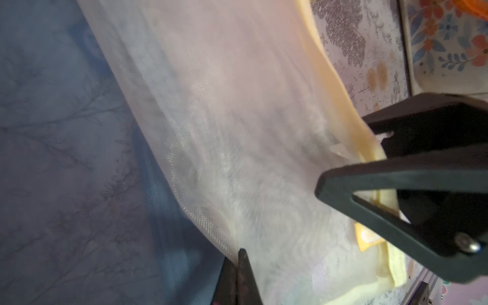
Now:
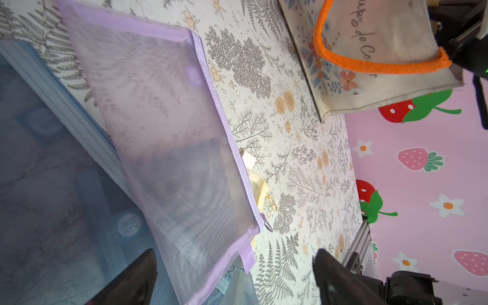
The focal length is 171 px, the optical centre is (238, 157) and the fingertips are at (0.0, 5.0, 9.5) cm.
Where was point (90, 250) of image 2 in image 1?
[145, 229]
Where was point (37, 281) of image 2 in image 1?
[82, 259]
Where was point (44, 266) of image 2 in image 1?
[91, 241]
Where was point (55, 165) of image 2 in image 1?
[112, 107]
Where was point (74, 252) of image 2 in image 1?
[126, 229]
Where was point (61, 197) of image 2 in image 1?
[117, 152]
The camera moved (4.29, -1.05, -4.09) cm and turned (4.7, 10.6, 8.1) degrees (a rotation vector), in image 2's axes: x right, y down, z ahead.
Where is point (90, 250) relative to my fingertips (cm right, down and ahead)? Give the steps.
Match in image 1: (145, 229)
Lens distortion: small, but non-square pixels can throw off triangulation
Estimated depth ≈ 11.2 cm
Right of the camera ≈ -9.7 cm
Down from the camera ≈ 5.7 cm
From the fingertips = (right, down, depth) - fingertips = (-9.7, 5.7, 11.2) - (0.0, 5.0, 9.5) = (-9.7, 0.7, 1.7) cm
Between the fingers? no
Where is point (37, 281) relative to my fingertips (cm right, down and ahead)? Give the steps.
Match in image 1: (82, 259)
Lens distortion: small
Without the rotation = (82, 259) rotated by (-4.7, -10.6, -8.1) degrees = (20, 336)
Shift in y = 336 - 281 = 55 px
Pixels from centre = 336 - 157 = 179 px
Depth = (focal length · move down - pixels from centre · move ahead) / shift = (171 · (-1.05) - 179 · (-4.09)) / 55 = (-179.55 - (-732.11)) / 55 = 552.56 / 55 = 10.0 cm
Right of the camera ≈ -11.9 cm
Down from the camera ≈ 6.8 cm
From the fingertips = (right, down, depth) - fingertips = (-11.9, 6.8, 10.0) - (0.0, 5.0, 9.5) = (-11.9, 1.8, 0.5) cm
Between the fingers? no
